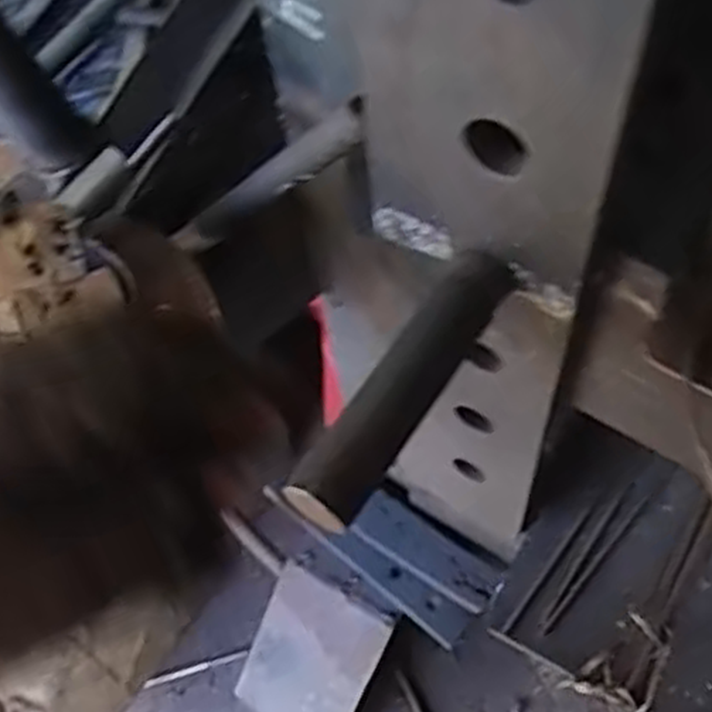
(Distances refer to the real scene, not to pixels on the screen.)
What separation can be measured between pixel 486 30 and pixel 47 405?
0.722 feet

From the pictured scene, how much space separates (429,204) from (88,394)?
0.262 meters

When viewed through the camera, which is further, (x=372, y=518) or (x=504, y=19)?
(x=372, y=518)

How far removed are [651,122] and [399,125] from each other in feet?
1.164

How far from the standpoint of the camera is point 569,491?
970 mm

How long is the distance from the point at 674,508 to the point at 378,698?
516mm

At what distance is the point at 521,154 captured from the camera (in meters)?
0.402

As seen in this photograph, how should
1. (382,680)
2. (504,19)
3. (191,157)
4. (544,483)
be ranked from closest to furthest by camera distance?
(504,19), (191,157), (544,483), (382,680)

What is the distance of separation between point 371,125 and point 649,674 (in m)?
0.640

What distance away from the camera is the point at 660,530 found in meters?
0.935

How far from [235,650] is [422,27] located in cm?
110.5

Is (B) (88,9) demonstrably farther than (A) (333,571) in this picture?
No

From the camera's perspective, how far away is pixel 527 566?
36.58 inches

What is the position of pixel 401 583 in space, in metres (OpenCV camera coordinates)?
(0.054, 0.272, 1.078)

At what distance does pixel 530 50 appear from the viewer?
1.119ft

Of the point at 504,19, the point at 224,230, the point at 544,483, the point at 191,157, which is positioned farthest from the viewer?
the point at 544,483

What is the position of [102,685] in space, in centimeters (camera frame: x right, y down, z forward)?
(-30.3, 39.5, 109.6)

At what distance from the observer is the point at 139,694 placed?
4.217 ft

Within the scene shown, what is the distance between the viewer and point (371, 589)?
1.082 m

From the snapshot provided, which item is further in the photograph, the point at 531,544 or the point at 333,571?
the point at 333,571

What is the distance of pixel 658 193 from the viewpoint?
2.527 feet

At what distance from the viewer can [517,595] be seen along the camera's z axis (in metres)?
0.909

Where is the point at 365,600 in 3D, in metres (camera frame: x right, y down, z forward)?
(0.012, 0.294, 1.086)
